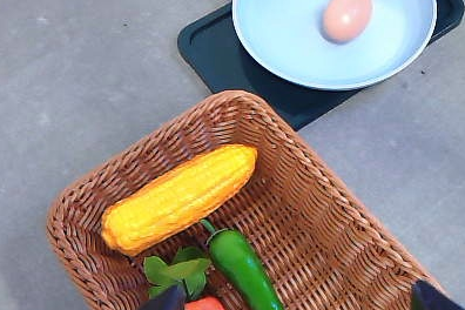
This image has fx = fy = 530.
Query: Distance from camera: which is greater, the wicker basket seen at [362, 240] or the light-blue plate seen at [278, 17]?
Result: My answer is the light-blue plate.
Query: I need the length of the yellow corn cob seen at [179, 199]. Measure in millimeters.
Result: 139 mm, roughly.
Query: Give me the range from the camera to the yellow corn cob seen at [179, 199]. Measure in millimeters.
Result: I'd say 415 mm.
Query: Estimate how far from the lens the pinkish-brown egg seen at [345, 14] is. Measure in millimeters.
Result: That's 532 mm.
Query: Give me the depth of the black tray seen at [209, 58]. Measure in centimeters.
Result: Close to 54.5 cm.
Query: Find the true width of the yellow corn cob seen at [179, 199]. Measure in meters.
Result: That'd be about 0.047 m.
